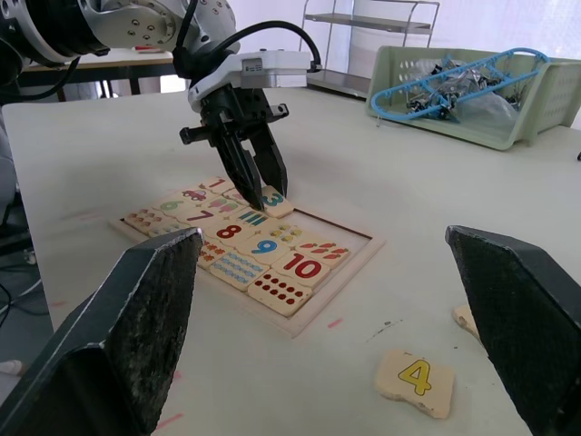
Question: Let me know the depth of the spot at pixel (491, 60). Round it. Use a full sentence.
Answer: In this image, the depth of the spot at pixel (491, 60) is roughly 63 centimetres.

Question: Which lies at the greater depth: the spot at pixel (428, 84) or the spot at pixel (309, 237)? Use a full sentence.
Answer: Measured from the camera, the farther of the spot at pixel (428, 84) and the spot at pixel (309, 237) is the spot at pixel (428, 84).

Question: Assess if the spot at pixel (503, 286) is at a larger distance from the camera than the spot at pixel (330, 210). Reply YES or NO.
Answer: NO

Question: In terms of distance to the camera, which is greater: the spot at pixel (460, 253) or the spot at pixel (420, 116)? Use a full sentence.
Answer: In this photo, of the spot at pixel (460, 253) and the spot at pixel (420, 116), the more distant one is the spot at pixel (420, 116).

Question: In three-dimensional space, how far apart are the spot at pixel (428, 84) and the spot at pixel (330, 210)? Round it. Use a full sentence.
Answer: From the spot at pixel (428, 84) to the spot at pixel (330, 210) it is 41 centimetres.

